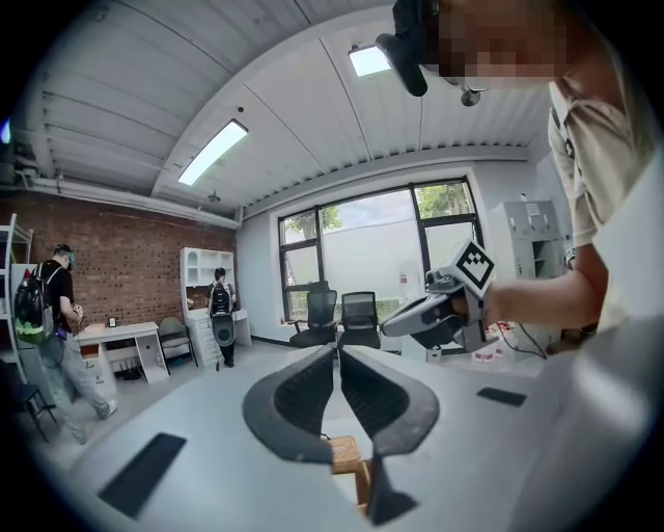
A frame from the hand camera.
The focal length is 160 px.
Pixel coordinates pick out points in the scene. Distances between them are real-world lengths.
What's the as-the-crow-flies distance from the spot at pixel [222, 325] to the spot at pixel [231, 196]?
Measured in 3D, the distance from the spot at pixel [222, 325] to the spot at pixel [231, 196] is 2.4 m.
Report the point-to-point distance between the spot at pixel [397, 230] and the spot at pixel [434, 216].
The real-world distance between the spot at pixel [397, 230] and the spot at pixel [434, 216] is approximately 0.6 m.
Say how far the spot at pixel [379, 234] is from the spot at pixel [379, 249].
Measured point to point, the spot at pixel [379, 234] and the spot at pixel [379, 249] are 0.3 m apart.
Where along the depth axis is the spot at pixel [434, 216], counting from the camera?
The depth at the spot at pixel [434, 216] is 2.2 m.
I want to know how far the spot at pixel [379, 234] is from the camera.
Looking through the camera, the spot at pixel [379, 234] is about 2.5 m away.
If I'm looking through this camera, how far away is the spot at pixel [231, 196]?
The distance between the lens and the spot at pixel [231, 196] is 2.6 m.
